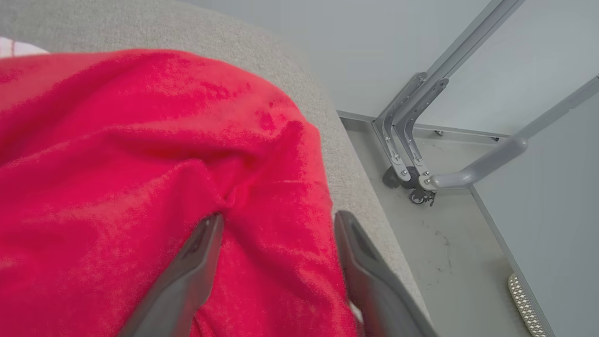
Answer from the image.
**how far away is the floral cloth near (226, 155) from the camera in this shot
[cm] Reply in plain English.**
The camera can't see the floral cloth from here.

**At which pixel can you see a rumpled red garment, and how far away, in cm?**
(74, 180), 8.9 cm

